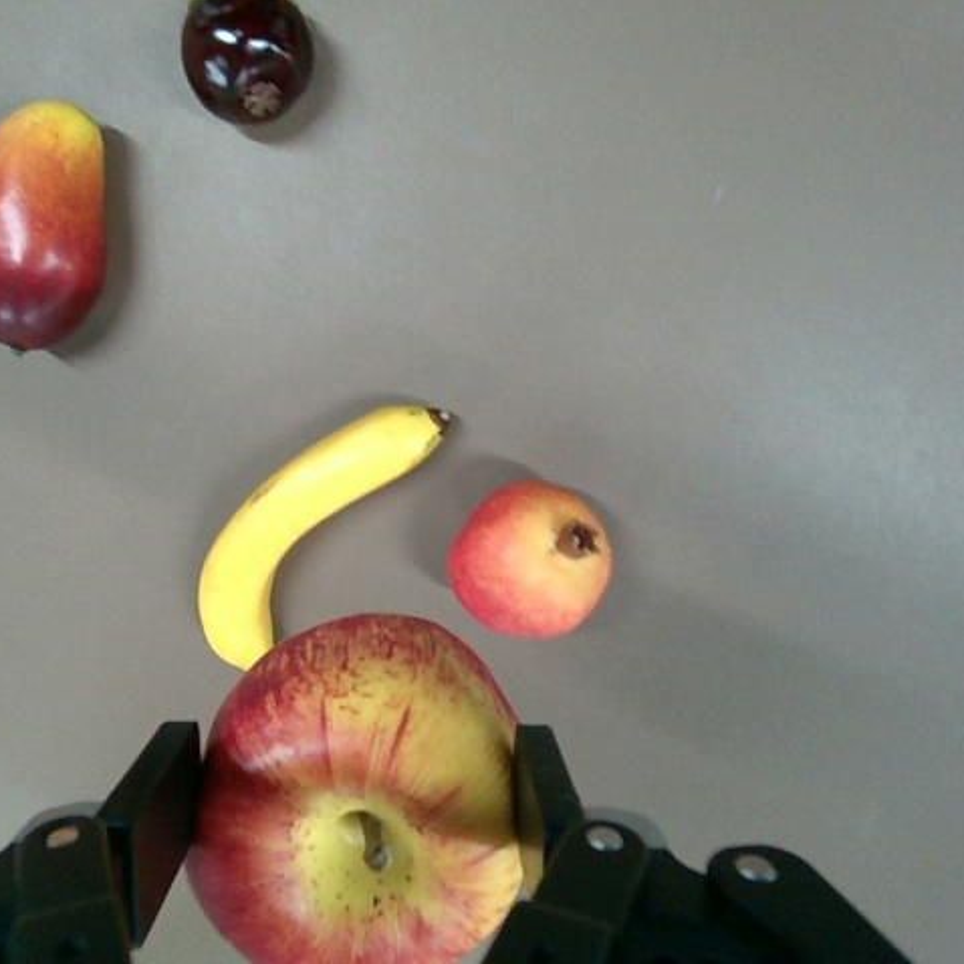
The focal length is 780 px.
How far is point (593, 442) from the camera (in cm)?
41.6
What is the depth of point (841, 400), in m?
0.40
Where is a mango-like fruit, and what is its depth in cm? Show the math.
Pixel: (37, 198)
Endpoints: (35, 101), (35, 347)
Span in the image = 347 - 101 = 246 px
Real span ≈ 11.6 cm
Depth = focal length * real span / span in the image = 780 * 11.6 / 246 = 36.8 cm
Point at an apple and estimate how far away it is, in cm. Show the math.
Pixel: (353, 821)
Endpoints: (204, 788), (511, 788)
Span in the image = 511 - 204 = 307 px
Real span ≈ 5.7 cm
Depth = focal length * real span / span in the image = 780 * 5.7 / 307 = 14.5 cm
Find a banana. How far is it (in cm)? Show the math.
Pixel: (390, 440)
Endpoints: (205, 636), (397, 405)
Span in the image = sqrt((397 - 205)^2 + (636 - 405)^2) = 300 px
Real span ≈ 16.5 cm
Depth = focal length * real span / span in the image = 780 * 16.5 / 300 = 42.9 cm
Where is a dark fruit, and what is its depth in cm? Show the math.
Pixel: (247, 45)
Endpoints: (182, 60), (313, 60)
Span in the image = 313 - 182 = 131 px
Real span ≈ 5.9 cm
Depth = focal length * real span / span in the image = 780 * 5.9 / 131 = 35.1 cm
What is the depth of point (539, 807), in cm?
12.7
